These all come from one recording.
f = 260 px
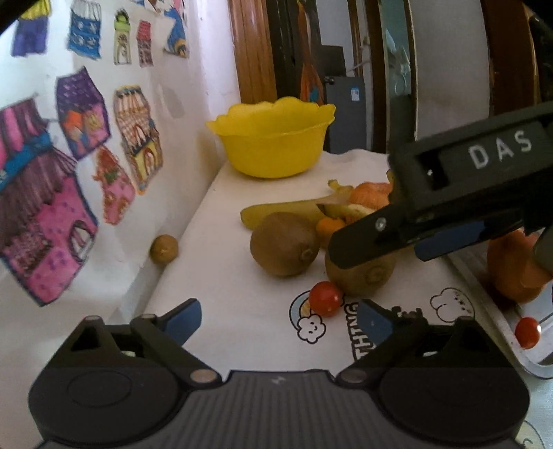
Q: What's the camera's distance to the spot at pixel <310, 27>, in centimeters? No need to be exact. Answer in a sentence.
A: I'd say 87 centimeters.
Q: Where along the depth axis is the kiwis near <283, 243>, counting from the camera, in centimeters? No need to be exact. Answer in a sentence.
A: I'd say 20 centimeters.
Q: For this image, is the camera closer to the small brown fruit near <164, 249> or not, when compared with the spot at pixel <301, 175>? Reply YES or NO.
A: YES
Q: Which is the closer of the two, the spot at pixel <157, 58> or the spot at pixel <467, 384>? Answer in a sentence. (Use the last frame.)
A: The closer one is the spot at pixel <467, 384>.
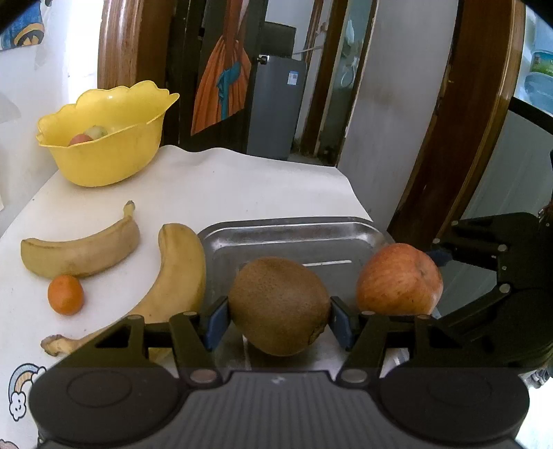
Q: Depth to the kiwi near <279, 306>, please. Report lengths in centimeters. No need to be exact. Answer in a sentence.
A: The kiwi near <279, 306> sits about 12 centimeters away.
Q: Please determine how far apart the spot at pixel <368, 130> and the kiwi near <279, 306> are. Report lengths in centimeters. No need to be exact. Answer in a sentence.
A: That's roughly 136 centimeters.
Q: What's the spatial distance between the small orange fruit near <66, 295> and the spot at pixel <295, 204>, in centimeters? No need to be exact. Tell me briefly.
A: Looks like 28 centimeters.
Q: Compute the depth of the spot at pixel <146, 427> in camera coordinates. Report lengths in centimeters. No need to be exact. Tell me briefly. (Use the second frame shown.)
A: Roughly 4 centimeters from the viewpoint.
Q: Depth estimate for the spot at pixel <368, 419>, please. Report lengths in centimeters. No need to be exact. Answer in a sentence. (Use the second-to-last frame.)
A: It's roughly 4 centimeters from the lens.
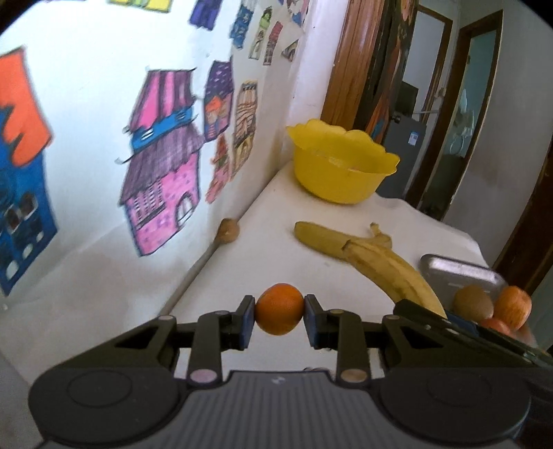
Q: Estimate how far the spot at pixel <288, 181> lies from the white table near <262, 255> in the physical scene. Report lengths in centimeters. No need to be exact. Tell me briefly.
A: About 23 centimeters.
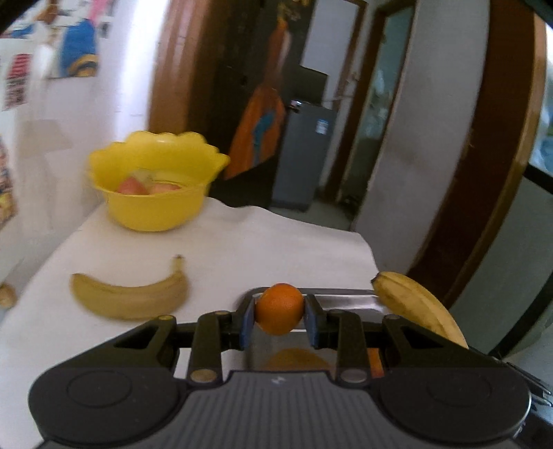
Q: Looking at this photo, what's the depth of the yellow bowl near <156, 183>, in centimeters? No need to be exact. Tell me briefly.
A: Estimated at 40 centimeters.
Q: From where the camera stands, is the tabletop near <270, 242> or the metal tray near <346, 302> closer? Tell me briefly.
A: Should be the metal tray.
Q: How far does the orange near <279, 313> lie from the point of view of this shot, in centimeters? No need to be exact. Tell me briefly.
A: Roughly 14 centimeters.
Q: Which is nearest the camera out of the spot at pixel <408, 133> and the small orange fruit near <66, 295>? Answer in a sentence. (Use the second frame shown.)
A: The small orange fruit near <66, 295> is nearer the lens.
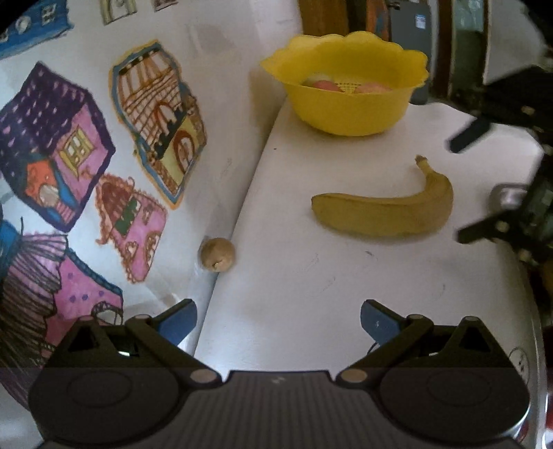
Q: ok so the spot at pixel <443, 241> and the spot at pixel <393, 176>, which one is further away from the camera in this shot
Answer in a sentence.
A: The spot at pixel <393, 176> is further.
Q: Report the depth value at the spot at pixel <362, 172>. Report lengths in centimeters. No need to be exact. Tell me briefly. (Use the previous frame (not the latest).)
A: Depth: 224 centimeters.
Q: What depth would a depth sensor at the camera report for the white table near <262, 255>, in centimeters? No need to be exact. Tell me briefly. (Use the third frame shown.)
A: 30 centimeters.
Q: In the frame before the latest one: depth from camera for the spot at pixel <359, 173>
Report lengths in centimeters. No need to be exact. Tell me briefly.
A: About 225 centimeters from the camera.
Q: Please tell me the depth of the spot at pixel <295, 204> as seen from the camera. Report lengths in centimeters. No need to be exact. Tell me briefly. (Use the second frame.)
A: Estimated at 33 centimeters.
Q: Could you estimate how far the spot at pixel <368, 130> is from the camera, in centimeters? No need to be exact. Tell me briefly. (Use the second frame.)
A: Maybe 123 centimeters.
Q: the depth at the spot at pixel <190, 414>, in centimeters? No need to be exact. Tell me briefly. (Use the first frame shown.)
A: Depth: 4 centimeters.
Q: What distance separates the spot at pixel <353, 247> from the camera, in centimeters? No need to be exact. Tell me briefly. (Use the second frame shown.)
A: Roughly 26 centimeters from the viewpoint.
